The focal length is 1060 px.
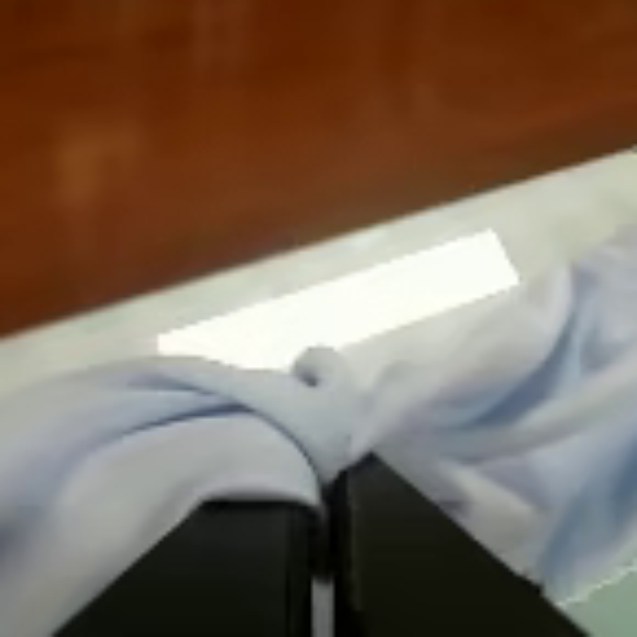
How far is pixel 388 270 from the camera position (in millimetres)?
977

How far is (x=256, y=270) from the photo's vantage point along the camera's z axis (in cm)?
95.3

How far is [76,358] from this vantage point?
0.86m

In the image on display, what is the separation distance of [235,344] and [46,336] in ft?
0.51

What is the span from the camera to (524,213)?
41.42 inches

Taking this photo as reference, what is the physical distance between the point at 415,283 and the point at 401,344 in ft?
0.25

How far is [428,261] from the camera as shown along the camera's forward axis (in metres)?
0.99

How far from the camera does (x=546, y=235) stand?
3.395 ft

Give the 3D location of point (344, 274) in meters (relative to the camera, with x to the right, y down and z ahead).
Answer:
(0.024, -0.040, 0.964)

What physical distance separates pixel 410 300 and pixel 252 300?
0.473 feet

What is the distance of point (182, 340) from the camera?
88.8cm

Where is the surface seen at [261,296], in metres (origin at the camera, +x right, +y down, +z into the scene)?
(-0.050, -0.019, 0.932)

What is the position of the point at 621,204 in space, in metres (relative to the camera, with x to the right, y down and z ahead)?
(0.312, -0.118, 1.082)

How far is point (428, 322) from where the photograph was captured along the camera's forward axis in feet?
3.09

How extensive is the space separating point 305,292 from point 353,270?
5.5cm

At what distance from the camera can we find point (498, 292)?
0.98m
